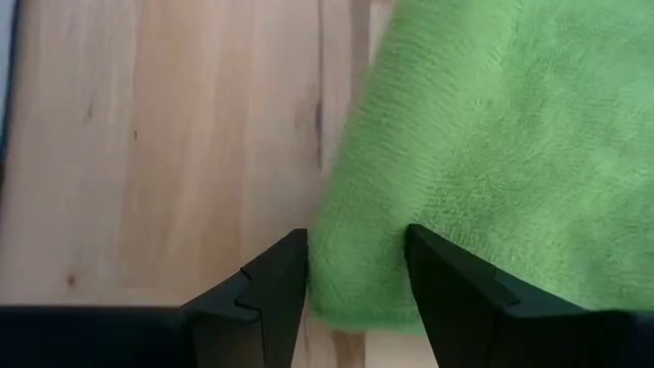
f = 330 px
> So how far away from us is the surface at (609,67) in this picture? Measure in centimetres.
11.4 centimetres
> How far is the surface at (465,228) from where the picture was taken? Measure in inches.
4.3 inches
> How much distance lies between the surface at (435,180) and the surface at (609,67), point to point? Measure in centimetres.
7.4 centimetres
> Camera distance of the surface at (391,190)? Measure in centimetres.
10.9 centimetres
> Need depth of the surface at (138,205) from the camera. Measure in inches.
4.4 inches
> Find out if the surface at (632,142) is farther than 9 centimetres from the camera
yep
